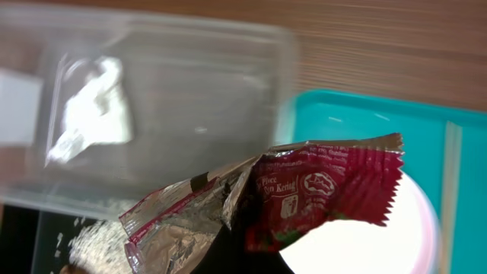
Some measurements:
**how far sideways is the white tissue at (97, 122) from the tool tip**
18.4 cm left, roughly.

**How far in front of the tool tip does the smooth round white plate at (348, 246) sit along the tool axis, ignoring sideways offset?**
13.6 cm more.

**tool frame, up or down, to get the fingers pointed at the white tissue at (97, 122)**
In the gripper's own frame, the vertical direction toward the white tissue at (97, 122) is down.

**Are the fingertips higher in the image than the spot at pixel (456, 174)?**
No.

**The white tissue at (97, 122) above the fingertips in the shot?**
Yes.

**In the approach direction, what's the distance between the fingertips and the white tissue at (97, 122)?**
21.3 cm.

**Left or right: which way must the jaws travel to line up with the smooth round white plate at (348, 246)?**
Confirmed: right.

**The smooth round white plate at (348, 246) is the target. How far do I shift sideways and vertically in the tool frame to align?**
Move the gripper 12.5 cm right and 17.4 cm down.

